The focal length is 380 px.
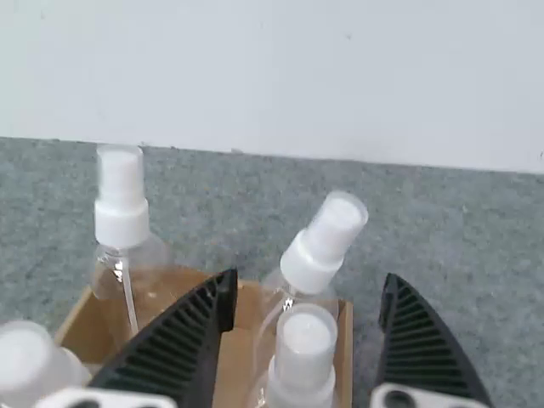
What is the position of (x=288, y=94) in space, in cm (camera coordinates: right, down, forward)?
(0.9, -11.8, 41.2)

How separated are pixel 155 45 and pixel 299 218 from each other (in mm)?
224

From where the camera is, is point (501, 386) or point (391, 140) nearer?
point (501, 386)

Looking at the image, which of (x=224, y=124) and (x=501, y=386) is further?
(x=224, y=124)

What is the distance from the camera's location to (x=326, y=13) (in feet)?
1.160

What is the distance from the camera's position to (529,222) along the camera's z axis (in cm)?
37.5

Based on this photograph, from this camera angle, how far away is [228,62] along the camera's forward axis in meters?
0.391

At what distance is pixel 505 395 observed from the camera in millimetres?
255

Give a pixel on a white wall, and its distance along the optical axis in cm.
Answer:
[272,69], 39.3 cm

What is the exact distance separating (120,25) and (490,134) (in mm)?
404

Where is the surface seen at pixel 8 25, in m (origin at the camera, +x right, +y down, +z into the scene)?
(-0.270, -0.178, 0.377)

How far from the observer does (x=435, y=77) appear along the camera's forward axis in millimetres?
389

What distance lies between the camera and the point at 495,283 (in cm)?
31.9

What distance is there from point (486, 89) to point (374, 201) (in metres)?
0.163

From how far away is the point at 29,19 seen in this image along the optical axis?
1.220 feet

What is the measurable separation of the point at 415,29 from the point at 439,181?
155 millimetres

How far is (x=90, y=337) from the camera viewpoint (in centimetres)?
23.1

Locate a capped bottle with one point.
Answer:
(302,352)
